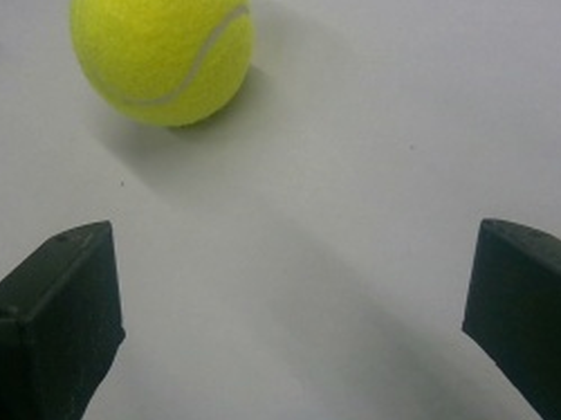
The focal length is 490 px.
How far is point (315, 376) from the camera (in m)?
0.135
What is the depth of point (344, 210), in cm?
16.1
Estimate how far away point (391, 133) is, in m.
0.171
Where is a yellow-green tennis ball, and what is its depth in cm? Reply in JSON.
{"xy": [162, 41], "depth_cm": 15.2}
